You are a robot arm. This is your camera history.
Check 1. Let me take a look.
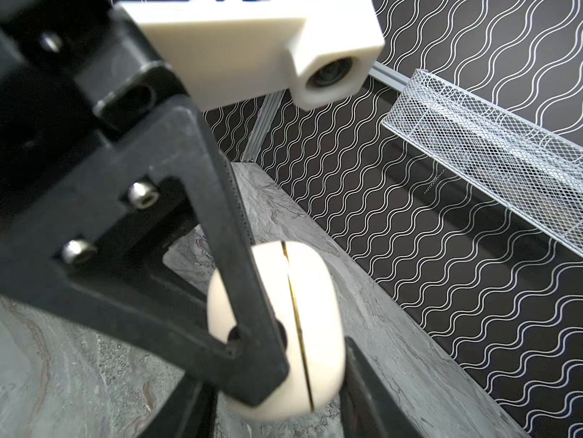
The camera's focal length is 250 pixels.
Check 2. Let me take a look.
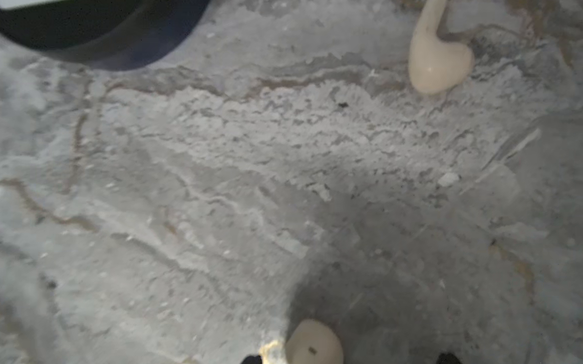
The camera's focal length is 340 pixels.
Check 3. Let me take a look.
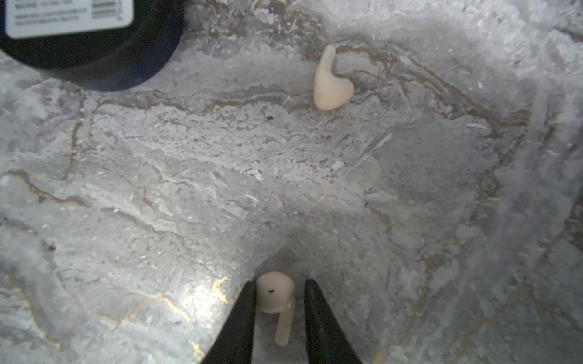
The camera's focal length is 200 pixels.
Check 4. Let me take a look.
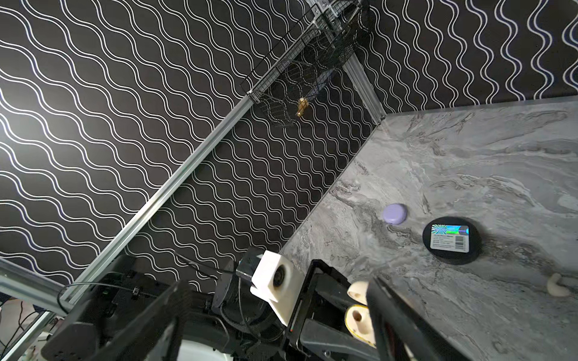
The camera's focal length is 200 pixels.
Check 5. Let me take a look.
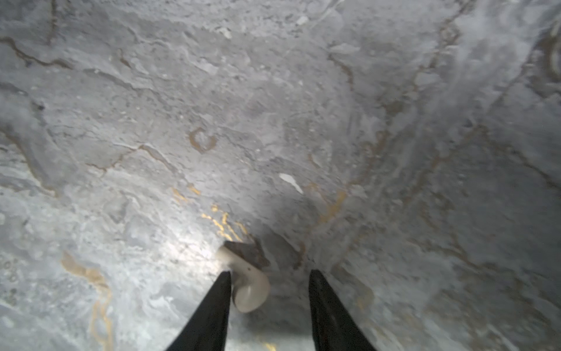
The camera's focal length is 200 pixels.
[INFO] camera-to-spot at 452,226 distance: 10 centimetres
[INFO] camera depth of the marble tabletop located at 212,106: 10 centimetres
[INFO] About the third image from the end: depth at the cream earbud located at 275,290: 9 centimetres
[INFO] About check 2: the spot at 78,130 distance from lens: 14 centimetres
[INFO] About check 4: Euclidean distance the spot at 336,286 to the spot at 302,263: 39 centimetres
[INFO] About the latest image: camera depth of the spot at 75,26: 10 centimetres
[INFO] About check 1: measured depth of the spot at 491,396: 59 centimetres
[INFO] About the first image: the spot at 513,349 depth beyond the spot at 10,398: 35 centimetres
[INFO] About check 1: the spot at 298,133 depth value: 77 centimetres
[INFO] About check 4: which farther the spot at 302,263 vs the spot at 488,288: The spot at 302,263
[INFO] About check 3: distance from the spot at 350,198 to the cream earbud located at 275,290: 5 centimetres
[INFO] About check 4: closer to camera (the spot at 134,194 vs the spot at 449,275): The spot at 449,275
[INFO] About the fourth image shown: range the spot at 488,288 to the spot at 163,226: 69 centimetres
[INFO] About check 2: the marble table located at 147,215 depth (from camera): 13 centimetres
